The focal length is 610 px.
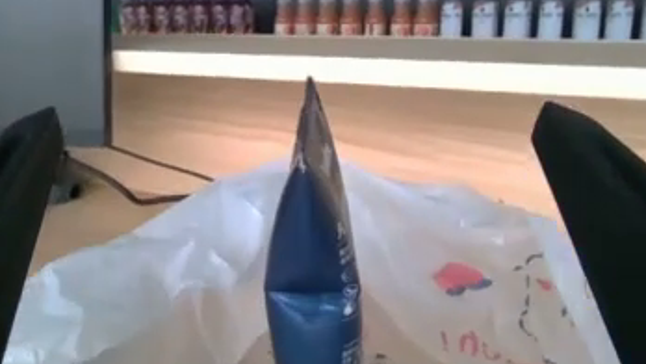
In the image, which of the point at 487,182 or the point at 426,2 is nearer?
the point at 487,182

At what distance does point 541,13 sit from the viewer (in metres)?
1.63

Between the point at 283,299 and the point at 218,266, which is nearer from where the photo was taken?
the point at 283,299

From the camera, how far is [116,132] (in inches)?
25.18

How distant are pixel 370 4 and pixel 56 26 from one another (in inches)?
52.12

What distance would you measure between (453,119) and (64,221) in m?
0.38

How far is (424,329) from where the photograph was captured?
0.36m

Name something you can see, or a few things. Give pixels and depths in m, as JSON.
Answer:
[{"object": "bag", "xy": [130, 318], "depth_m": 0.222}, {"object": "blue tube", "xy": [312, 288], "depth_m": 0.203}]

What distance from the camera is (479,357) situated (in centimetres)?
35.1

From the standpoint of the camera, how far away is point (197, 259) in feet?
0.88

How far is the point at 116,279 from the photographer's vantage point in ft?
0.74

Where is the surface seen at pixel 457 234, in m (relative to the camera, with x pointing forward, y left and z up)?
(0.330, -0.069, -0.027)

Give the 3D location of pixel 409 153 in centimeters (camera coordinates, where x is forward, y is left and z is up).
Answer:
(54.5, -7.4, 2.5)

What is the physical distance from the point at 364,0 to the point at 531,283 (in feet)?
5.50

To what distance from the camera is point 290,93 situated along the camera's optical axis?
0.56 meters

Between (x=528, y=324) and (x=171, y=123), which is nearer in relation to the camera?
(x=528, y=324)

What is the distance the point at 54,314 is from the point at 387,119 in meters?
0.38

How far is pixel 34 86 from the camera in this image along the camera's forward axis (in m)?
0.49
